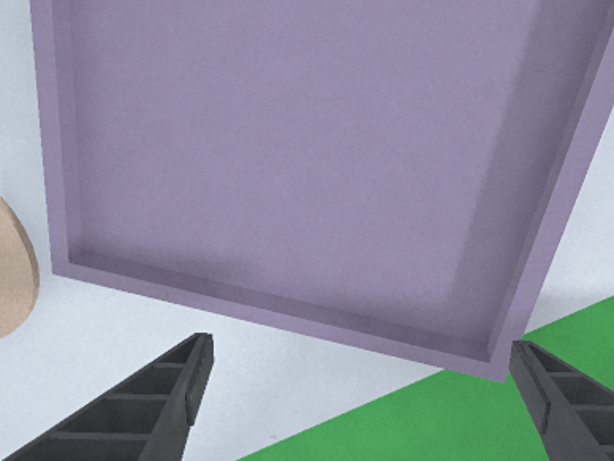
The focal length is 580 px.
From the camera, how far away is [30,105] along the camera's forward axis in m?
0.209

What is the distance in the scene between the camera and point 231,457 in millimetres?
281

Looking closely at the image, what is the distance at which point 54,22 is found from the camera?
17.9 cm

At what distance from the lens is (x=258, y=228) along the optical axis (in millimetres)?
211

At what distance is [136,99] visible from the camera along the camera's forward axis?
196 mm

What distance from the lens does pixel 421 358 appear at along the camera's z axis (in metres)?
0.213
